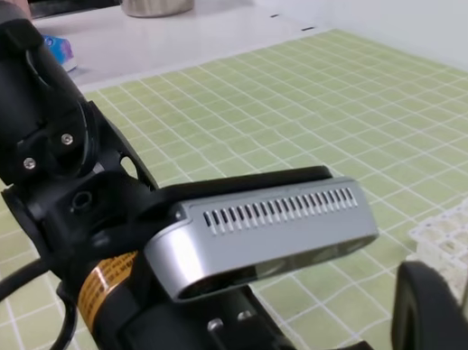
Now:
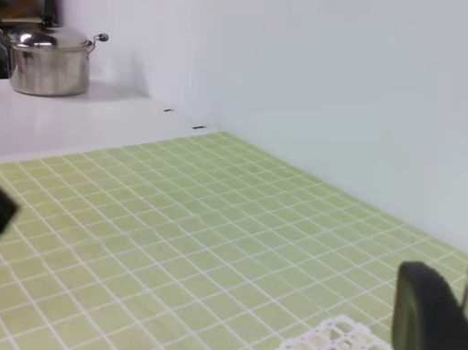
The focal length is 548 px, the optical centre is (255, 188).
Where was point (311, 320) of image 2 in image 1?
[448, 204]
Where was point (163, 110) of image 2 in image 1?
[270, 16]
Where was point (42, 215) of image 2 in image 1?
[168, 125]
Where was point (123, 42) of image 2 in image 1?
out of view
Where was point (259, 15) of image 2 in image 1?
out of view
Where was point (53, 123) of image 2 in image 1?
[166, 41]
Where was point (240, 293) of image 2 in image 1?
[369, 183]
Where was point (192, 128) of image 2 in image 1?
[302, 30]
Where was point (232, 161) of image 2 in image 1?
[347, 57]
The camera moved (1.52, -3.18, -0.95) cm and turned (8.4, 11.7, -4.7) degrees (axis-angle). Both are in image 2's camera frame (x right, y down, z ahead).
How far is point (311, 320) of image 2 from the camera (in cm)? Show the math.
Same point in image 1: (448, 204)
Lens distortion: small
Corrected for the turn = (448, 204) rotated by (-8.4, -11.7, 4.7) degrees = (326, 294)
Disparity in y = 294 − 320 = -26 px
Pixels from centre = 294 − 188 = 106 px
Depth = (focal length × move down − pixels from centre × move ahead) ÷ disparity = (548 × (-3.18) − 106 × (-0.95)) ÷ (-26) = (-1742.64 − (-100.7)) ÷ (-26) = -1641.94 ÷ (-26) = 63.2 cm
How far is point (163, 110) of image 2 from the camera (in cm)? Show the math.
Same point in image 1: (270, 16)
Lens distortion: small
Corrected for the turn = (270, 16) rotated by (-8.4, -11.7, 4.7) degrees = (169, 97)
Disparity in y = 97 − 110 = -13 px
Pixels from centre = 97 − 188 = -91 px
Depth = (focal length × move down − pixels from centre × move ahead) ÷ disparity = (548 × (-3.18) − (-91) × (-0.95)) ÷ (-13) = (-1742.64 − 86.45) ÷ (-13) = -1829.09 ÷ (-13) = 140.7 cm
